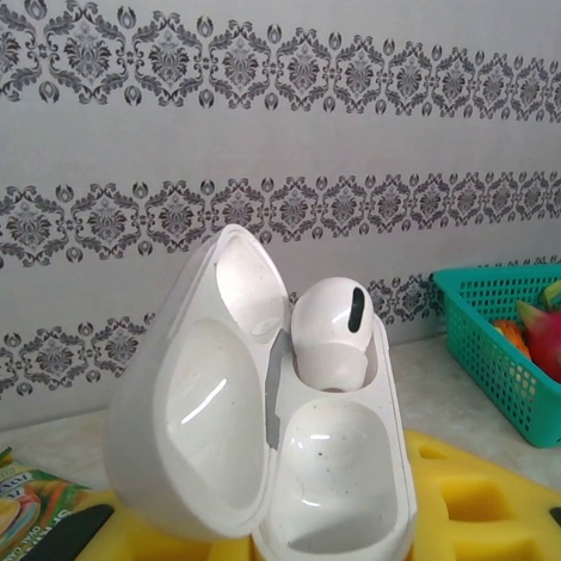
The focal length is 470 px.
[request] The lid sits toward which compass direction, west or east, if this photo was taken with the camera level and looking north?
1. east 2. west
[reply] 2.
[request] If the left and right halves of the photo were swapped, would the basket located at (553, 413) end up in the left half?
1. yes 2. no
[reply] 1.
